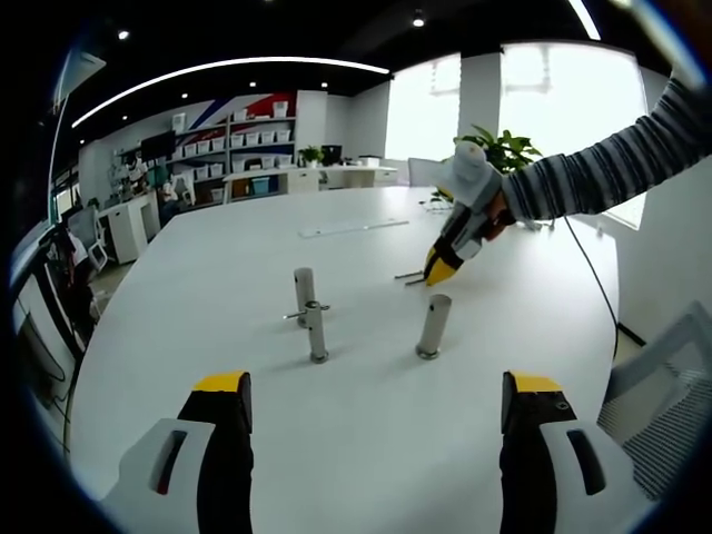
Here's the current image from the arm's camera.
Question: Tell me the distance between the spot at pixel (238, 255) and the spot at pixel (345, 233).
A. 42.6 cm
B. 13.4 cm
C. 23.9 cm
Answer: C

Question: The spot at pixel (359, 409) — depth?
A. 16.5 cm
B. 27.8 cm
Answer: A

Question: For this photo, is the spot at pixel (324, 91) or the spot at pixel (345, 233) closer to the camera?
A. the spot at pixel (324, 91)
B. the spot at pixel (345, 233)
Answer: B

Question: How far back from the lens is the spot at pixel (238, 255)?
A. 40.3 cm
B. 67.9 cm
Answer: A

